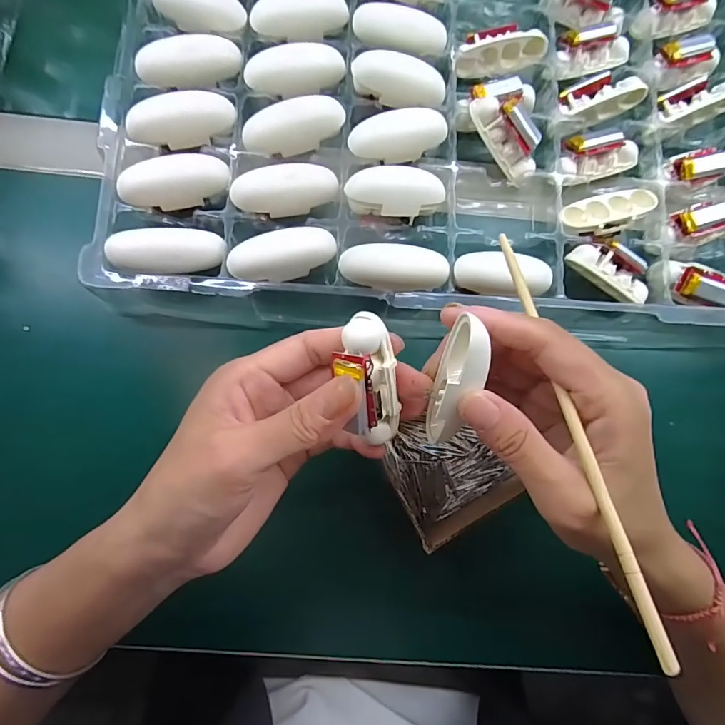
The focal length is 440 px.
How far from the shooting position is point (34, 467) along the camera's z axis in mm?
377

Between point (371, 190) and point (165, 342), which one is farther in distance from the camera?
point (165, 342)

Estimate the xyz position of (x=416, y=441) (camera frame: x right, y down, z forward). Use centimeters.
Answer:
(3.5, 5.2, 28.5)

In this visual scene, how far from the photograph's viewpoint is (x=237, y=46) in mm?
294

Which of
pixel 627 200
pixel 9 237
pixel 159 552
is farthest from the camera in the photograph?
pixel 9 237

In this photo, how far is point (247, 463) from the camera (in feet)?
0.563

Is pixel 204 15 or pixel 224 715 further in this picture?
pixel 204 15

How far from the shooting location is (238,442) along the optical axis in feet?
0.566

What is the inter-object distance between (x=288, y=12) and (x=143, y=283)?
8.32 inches

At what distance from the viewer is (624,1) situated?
337 millimetres

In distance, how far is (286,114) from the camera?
0.280 m

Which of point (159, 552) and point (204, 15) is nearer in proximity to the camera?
point (159, 552)

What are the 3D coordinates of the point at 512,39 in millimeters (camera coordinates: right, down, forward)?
(106, -228, 309)

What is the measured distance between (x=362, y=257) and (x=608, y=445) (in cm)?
16.9

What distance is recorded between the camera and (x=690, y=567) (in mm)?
201

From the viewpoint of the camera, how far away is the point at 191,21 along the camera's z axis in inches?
11.81

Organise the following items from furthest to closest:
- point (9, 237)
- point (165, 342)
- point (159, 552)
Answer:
1. point (165, 342)
2. point (9, 237)
3. point (159, 552)

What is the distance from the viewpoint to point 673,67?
316 mm

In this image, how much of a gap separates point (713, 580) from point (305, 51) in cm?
37.9

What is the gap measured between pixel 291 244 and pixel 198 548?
0.179 meters

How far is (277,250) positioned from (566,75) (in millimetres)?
253

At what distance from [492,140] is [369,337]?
0.196 metres

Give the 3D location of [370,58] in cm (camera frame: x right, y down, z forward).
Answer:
(0.5, -19.6, 28.2)
